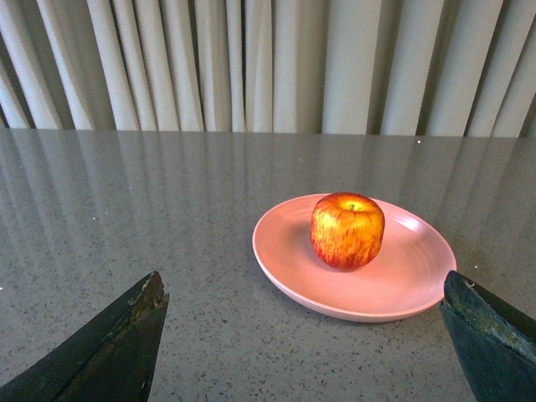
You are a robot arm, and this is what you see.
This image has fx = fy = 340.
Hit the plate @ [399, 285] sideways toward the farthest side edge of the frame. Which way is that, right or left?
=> Left
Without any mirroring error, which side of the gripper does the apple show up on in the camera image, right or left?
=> Right
